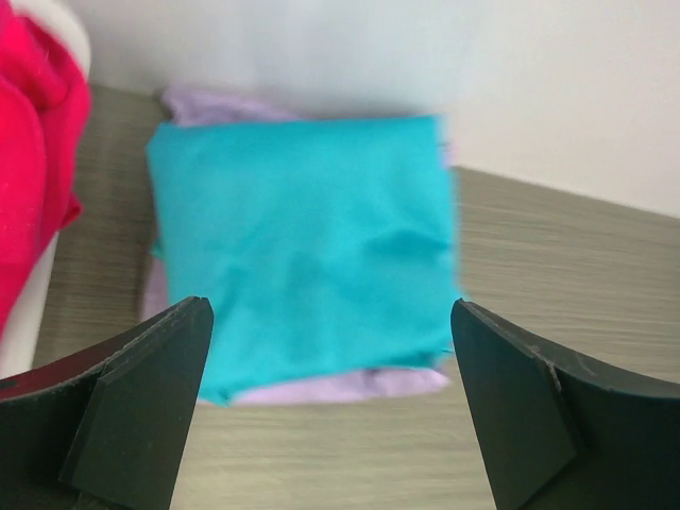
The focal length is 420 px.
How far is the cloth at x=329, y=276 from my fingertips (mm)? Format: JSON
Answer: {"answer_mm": 140}
